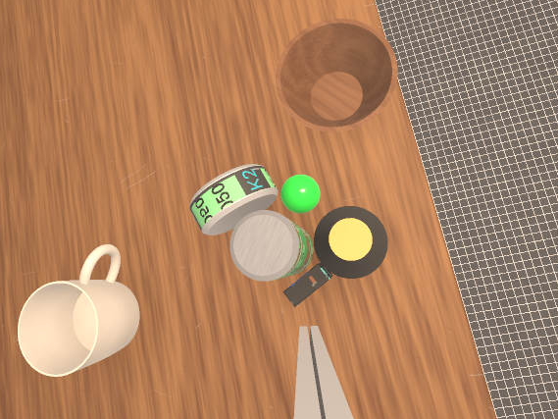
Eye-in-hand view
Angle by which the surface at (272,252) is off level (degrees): 0
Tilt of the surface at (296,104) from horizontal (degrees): 65
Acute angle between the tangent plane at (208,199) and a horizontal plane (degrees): 19
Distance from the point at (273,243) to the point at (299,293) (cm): 8.0
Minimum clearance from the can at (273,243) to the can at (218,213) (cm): 2.1
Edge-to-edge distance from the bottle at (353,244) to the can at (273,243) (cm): 0.8
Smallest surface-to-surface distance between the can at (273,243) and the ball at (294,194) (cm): 1.1
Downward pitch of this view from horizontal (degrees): 78
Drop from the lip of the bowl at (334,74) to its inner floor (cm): 5.4
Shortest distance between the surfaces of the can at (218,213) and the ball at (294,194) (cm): 0.4
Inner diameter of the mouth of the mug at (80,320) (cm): 8.2
